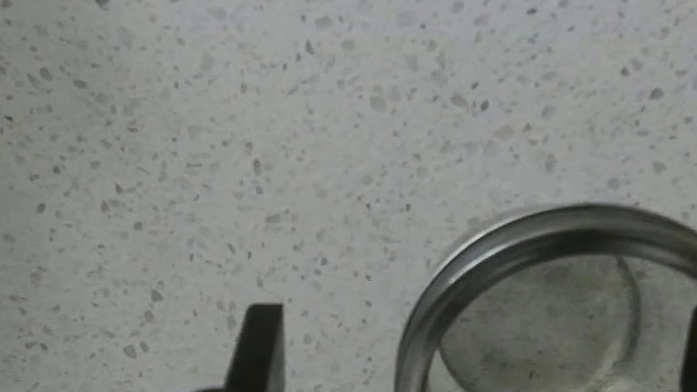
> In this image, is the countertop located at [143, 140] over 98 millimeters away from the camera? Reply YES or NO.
YES
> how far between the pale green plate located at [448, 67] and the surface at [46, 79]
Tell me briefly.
There isn't a pale green plate in this view.
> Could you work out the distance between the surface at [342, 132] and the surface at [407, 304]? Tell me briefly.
I get 57 millimeters.
